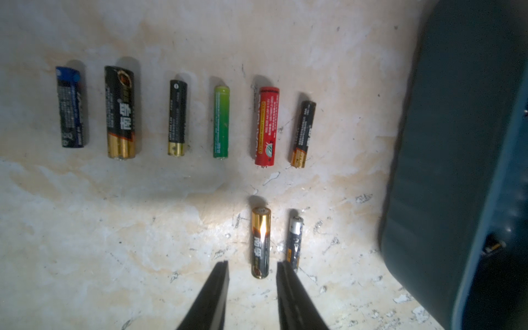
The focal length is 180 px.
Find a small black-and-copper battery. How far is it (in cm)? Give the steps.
Position in the image: (261, 214)
Endpoints: (261, 207), (261, 278)
Apparent size = 278 − 207 = 71 px
True size ≈ 5.0 cm
Depth = focal length × true size ÷ apparent size = 180 × 5.0 ÷ 71 = 12.7 cm
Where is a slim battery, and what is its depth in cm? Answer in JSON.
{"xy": [68, 76], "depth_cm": 10.2}
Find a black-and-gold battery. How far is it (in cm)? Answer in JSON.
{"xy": [178, 86], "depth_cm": 11.0}
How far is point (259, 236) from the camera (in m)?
0.132
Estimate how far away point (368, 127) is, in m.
0.142
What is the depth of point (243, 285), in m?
0.150
